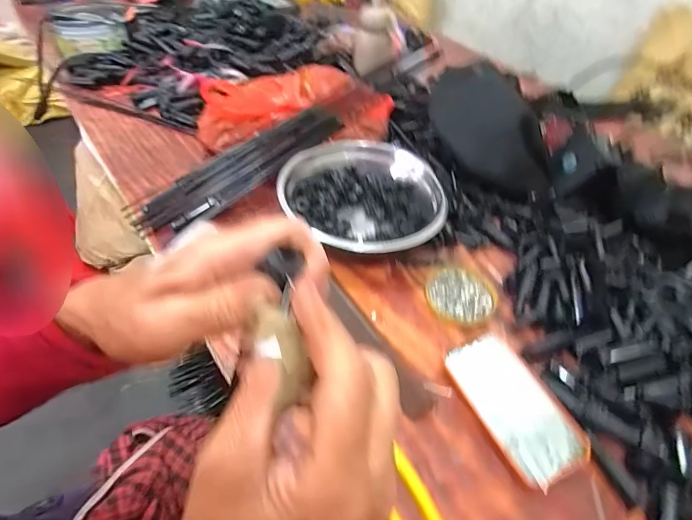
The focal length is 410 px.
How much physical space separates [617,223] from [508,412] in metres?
0.313

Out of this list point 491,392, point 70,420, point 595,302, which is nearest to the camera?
point 491,392

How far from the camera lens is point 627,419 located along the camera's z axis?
38.4 cm

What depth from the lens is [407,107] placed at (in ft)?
2.550

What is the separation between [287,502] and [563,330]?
0.406m

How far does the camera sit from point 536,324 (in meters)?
0.476

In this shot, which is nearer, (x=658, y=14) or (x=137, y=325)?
(x=137, y=325)

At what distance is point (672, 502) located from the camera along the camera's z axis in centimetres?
34.1

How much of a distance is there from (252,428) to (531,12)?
2.129 meters

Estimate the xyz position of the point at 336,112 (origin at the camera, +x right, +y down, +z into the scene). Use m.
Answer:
(-0.014, -0.233, 0.648)

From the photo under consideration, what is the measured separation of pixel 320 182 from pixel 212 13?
81.1cm

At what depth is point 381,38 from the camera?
0.836 meters

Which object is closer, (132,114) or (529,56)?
(132,114)

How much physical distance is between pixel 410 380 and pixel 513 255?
0.237m

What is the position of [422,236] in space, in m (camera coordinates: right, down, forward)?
(0.093, -0.028, 0.499)

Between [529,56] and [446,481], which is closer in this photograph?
[446,481]

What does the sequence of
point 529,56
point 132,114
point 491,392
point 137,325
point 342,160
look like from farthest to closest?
point 529,56
point 132,114
point 342,160
point 491,392
point 137,325

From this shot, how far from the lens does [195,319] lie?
18.8 centimetres

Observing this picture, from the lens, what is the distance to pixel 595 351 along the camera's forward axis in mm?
441

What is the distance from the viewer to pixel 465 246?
1.866ft

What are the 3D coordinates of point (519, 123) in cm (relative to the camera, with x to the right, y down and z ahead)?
(23.9, -18.8, 56.5)

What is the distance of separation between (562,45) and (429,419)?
6.088 feet

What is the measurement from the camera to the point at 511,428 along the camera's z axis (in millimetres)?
394
